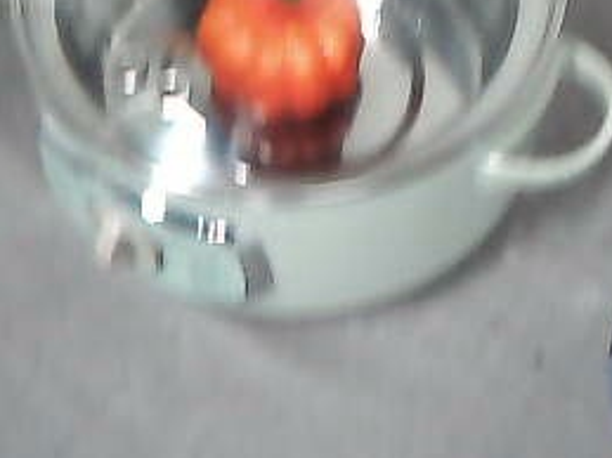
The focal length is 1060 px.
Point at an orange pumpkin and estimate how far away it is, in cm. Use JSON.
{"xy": [280, 50], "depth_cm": 48.6}
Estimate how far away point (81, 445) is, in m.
0.498
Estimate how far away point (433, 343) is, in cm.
51.0
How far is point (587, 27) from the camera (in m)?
0.597
